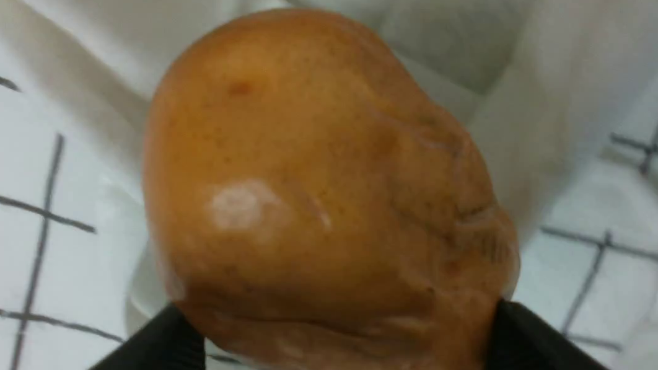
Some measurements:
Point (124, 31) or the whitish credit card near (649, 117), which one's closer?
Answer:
Not visible
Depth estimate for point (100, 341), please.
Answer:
19.9cm
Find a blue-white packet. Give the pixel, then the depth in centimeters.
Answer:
No blue-white packet in view
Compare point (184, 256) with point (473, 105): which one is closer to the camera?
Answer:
Point (184, 256)
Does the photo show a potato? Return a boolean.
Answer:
True
